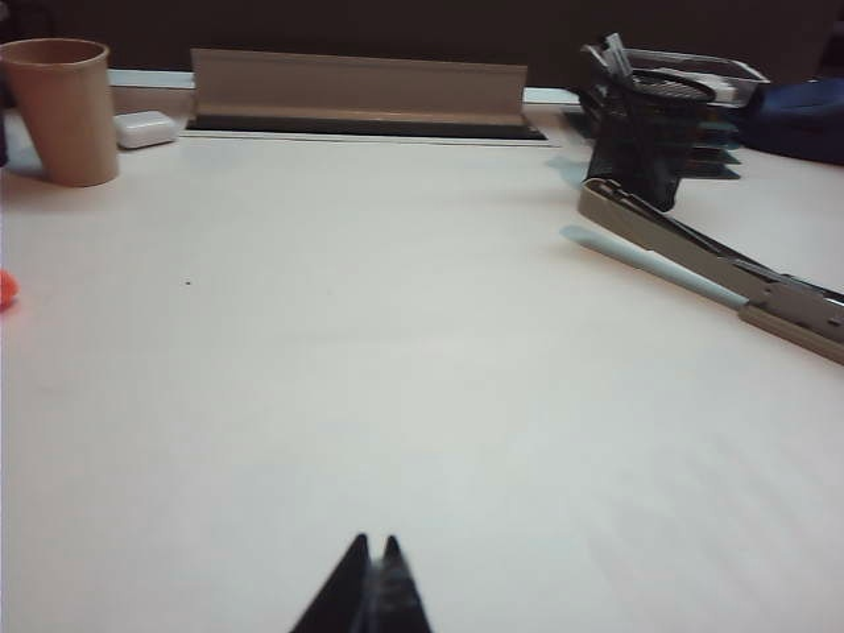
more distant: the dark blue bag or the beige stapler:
The dark blue bag.
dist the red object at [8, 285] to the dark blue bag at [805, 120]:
0.749 metres.
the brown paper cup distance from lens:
0.412 metres.
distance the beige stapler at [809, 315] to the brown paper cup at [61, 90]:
0.513 metres.
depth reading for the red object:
0.325 metres.
